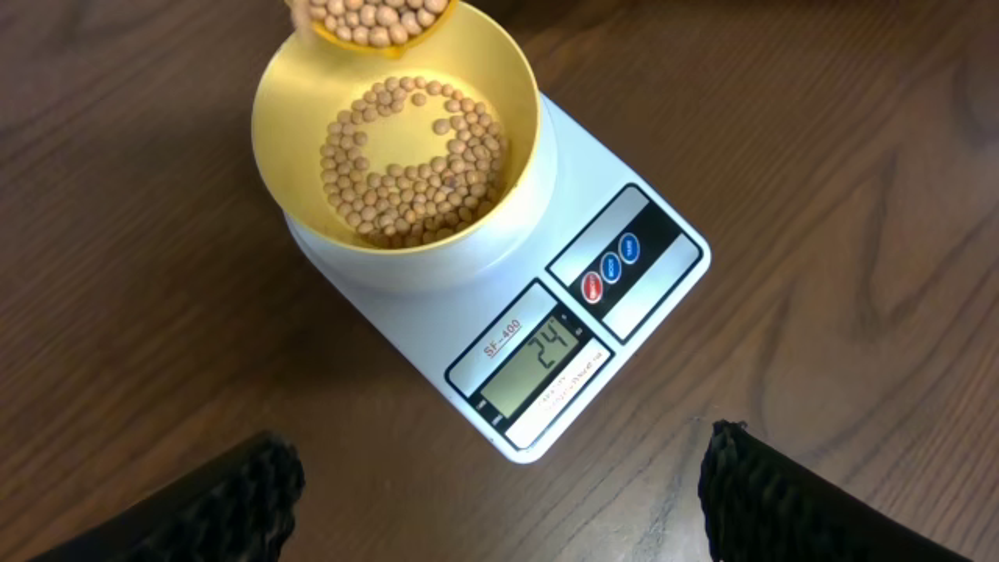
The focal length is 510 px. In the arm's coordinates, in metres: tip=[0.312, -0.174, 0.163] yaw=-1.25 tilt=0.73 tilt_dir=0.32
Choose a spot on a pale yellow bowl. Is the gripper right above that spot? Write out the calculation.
Pale yellow bowl: at (320, 75)
Spot straight below the gripper: (499, 437)
Offset right in the picture ~ -0.086 m
Offset up in the picture ~ 0.161 m
Picture right, in the arm's axes = (cos(yaw), sin(yaw)) = (cos(-1.25), sin(-1.25)) = (0.315, -0.949)
Picture up, in the arm's axes = (-sin(yaw), cos(yaw)) = (0.949, 0.315)
Move = offset right * picture right + offset up * picture up = -0.086 * (0.315, -0.949) + 0.161 * (0.949, 0.315) = (0.126, 0.132) m
Goal = tip + move = (0.312, -0.174) + (0.126, 0.132) = (0.438, -0.042) m
Length of the move = sqrt(0.126**2 + 0.132**2) = 0.182 m
Lined up (within 0.02 m)? 0.182 >= 0.02, so no
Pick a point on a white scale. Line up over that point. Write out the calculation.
White scale: at (542, 325)
Spot straight below the gripper: (499, 437)
Offset right in the picture ~ 0.020 m
Offset up in the picture ~ 0.053 m
Picture right, in the arm's axes = (cos(yaw), sin(yaw)) = (cos(-1.25), sin(-1.25)) = (0.315, -0.949)
Picture up, in the arm's axes = (-sin(yaw), cos(yaw)) = (0.949, 0.315)
Move = offset right * picture right + offset up * picture up = 0.020 * (0.315, -0.949) + 0.053 * (0.949, 0.315) = (0.057, -0.002) m
Goal = tip + move = (0.312, -0.174) + (0.057, -0.002) = (0.369, -0.176) m
Length of the move = sqrt(0.057**2 + (-0.002)**2) = 0.057 m
Lined up to begin with (within 0.02 m)? 0.057 >= 0.02, so no
